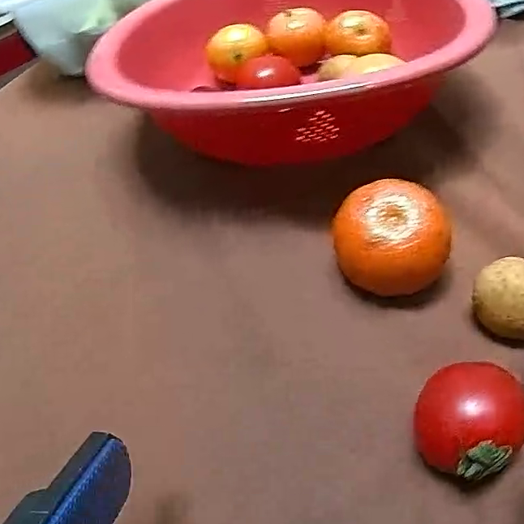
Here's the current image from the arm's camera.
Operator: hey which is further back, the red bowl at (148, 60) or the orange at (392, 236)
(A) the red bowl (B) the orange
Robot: (A) the red bowl
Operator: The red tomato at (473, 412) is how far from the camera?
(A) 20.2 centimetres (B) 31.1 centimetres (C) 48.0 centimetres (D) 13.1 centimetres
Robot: (D) 13.1 centimetres
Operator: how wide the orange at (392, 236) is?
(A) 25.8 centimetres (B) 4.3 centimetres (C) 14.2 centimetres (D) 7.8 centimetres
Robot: (B) 4.3 centimetres
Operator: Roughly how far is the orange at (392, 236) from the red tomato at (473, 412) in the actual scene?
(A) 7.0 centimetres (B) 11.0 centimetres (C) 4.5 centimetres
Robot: (A) 7.0 centimetres
